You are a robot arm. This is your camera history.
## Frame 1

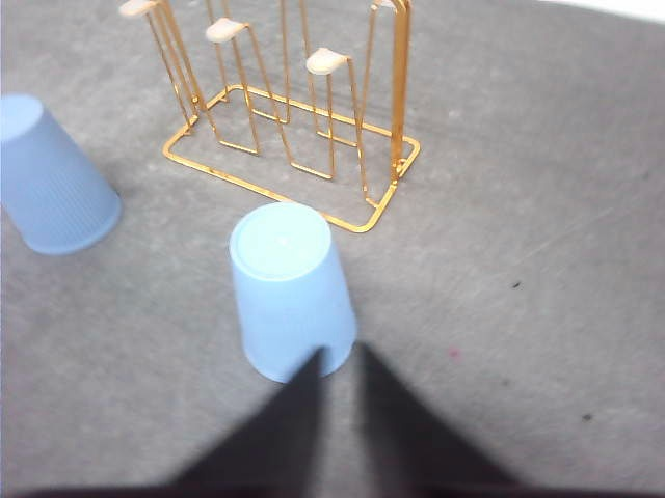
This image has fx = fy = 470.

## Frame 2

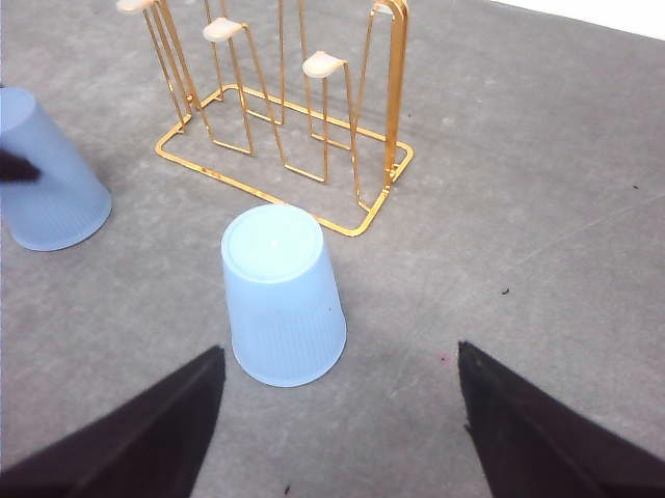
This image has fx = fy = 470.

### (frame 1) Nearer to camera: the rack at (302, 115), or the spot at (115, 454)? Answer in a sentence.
The nearer to the camera, of the rack at (302, 115) and the spot at (115, 454), is the spot at (115, 454).

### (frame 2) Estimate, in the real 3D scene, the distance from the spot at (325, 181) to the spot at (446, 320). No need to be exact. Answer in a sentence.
From the spot at (325, 181) to the spot at (446, 320) it is 7 inches.

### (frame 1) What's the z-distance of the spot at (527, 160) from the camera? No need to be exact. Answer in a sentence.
The camera sees the spot at (527, 160) at a depth of 17 inches.

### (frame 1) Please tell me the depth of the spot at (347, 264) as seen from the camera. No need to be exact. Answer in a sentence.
In camera coordinates, the spot at (347, 264) has a depth of 15 inches.

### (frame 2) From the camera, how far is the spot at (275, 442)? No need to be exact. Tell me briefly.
The camera depth at the spot at (275, 442) is 12 inches.

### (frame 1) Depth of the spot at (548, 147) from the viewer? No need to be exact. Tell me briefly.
The depth of the spot at (548, 147) is 18 inches.

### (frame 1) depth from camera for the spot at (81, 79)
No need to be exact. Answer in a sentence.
Relative to the camera, the spot at (81, 79) sits at a depth of 22 inches.

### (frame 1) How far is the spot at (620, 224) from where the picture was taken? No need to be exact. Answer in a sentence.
The camera sees the spot at (620, 224) at a depth of 15 inches.

